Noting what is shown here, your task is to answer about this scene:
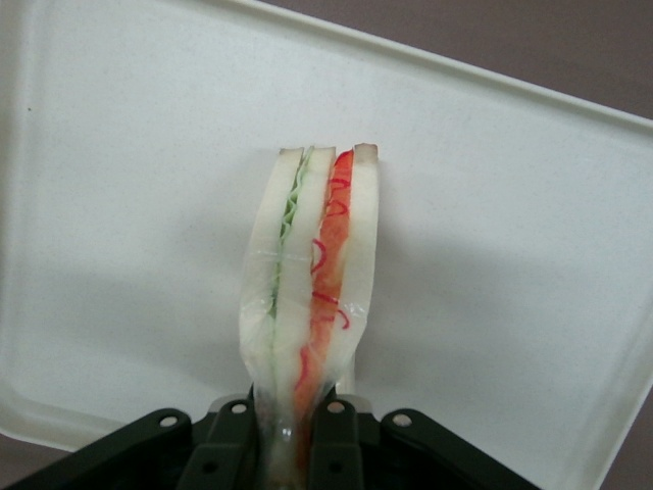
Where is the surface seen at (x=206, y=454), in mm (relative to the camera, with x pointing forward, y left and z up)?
(90, 28, -47)

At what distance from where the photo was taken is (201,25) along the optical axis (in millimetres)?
194

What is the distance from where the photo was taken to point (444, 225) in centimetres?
21.3

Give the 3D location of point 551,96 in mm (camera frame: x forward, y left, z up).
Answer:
(198, -112, 77)

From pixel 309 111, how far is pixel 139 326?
0.155 metres

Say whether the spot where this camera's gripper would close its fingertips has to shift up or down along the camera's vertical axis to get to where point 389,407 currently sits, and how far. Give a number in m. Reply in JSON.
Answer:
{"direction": "down", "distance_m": 0.043}

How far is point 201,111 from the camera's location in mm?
203

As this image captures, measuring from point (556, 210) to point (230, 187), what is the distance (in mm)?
175

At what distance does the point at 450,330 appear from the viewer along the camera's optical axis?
226mm

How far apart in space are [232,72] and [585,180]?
191 millimetres

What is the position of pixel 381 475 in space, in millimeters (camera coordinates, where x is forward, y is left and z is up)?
(107, -14, -61)

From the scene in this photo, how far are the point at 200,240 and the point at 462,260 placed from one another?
14.5 centimetres

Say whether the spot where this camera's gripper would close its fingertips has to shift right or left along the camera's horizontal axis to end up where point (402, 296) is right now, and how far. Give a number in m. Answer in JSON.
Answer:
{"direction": "right", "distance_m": 0.053}

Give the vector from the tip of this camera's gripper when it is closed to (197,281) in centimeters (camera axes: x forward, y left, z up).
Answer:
(5.9, 6.2, 3.5)

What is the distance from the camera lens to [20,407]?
0.792 feet

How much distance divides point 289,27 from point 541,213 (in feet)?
0.532

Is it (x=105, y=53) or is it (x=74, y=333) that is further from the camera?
(x=74, y=333)

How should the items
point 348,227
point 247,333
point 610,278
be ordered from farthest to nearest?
point 610,278
point 348,227
point 247,333

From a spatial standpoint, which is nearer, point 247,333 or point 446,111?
point 247,333

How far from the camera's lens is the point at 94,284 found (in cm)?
22.4

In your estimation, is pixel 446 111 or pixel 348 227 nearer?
pixel 348 227

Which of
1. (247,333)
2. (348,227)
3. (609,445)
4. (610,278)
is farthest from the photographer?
(609,445)

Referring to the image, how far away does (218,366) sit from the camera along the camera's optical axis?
0.768ft

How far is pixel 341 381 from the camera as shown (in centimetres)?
13.2

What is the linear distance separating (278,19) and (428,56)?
3.00 inches

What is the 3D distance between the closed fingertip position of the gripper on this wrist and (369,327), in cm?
7.3

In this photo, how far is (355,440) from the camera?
0.100 m
